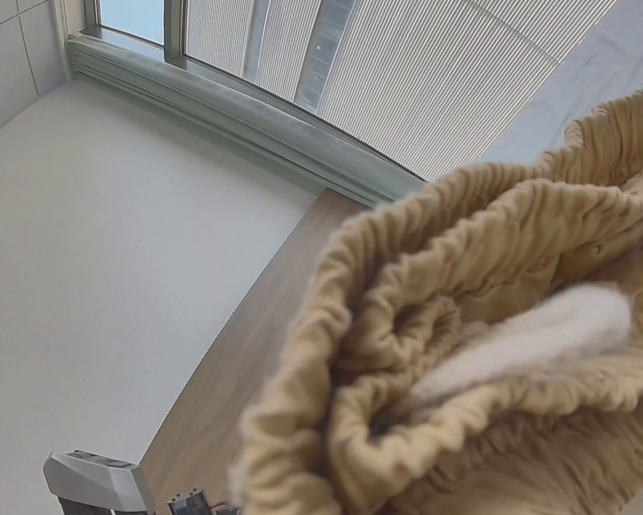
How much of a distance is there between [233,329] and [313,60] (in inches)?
45.32

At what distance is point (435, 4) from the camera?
31.37 inches

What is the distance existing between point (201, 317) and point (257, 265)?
1.036 ft

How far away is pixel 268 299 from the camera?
112.2 cm

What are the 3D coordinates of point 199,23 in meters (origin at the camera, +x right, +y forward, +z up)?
(-0.666, 1.286, 1.205)

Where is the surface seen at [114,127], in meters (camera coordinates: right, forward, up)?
(-1.197, 1.474, 0.743)

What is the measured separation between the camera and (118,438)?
0.790 meters

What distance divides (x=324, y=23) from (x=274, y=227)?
0.903m

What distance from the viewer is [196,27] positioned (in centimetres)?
131.2

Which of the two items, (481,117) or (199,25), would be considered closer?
(481,117)

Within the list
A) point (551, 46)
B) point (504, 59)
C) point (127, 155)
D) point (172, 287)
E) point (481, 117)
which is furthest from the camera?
point (127, 155)

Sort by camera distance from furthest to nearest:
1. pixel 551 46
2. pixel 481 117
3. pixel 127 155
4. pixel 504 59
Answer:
pixel 127 155 > pixel 481 117 > pixel 504 59 > pixel 551 46

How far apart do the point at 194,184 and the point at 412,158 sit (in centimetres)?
103.9

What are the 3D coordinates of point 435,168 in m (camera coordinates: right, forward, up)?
(0.498, 1.235, 0.401)

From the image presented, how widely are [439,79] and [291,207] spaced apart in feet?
2.865

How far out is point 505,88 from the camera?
2.818 ft

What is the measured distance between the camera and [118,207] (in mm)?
1244

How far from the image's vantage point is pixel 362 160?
1.267 meters

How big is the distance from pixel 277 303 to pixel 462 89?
3.494 feet

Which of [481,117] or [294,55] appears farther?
[294,55]

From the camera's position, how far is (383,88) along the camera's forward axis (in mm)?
1122

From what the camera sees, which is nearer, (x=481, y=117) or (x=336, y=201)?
(x=481, y=117)

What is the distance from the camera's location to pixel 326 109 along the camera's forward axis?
1.335m
